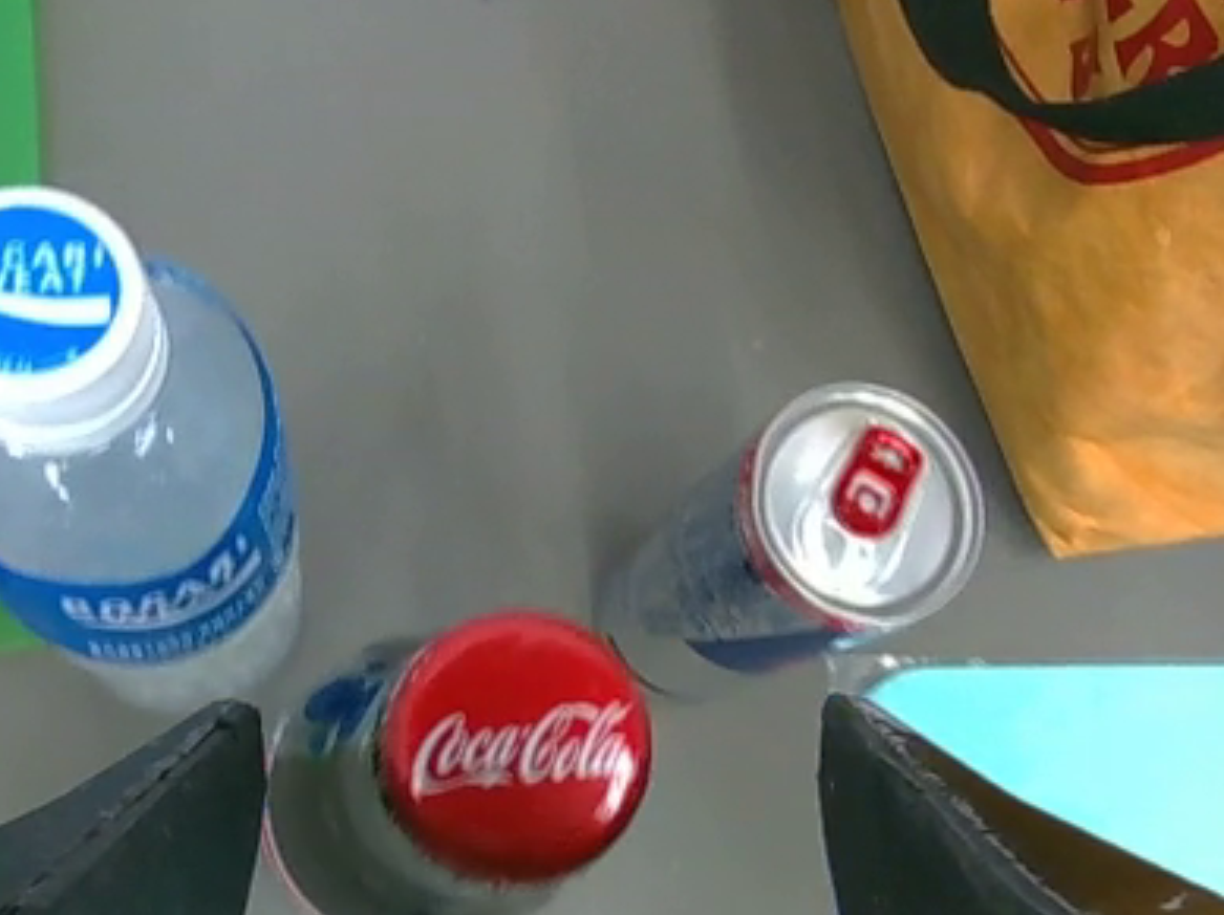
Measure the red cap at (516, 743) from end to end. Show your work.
Physical size ≈ 2.6 cm
Edge pixels: (516, 611), (516, 881)
Size in the image = 881 − 611 = 270 px
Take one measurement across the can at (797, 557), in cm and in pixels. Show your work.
Physical size ≈ 4.8 cm
Edge pixels: (719, 469), (871, 641)
Size in the image = √((871 − 719)² + (641 − 469)²) = 230 px
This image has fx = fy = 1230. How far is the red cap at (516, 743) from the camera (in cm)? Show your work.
Depth = focal length × physical size ÷ size in the image = 1230 × 2.6 ÷ 270 = 11.8 cm
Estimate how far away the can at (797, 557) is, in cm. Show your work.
Depth = focal length × physical size ÷ size in the image = 1230 × 4.8 ÷ 230 = 25.7 cm
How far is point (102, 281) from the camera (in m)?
0.160
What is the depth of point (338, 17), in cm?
40.6
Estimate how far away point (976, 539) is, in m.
0.258
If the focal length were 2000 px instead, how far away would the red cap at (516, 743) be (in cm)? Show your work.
Depth = focal length × physical size ÷ size in the image = 2000 × 2.6 ÷ 270 = 19.3 cm
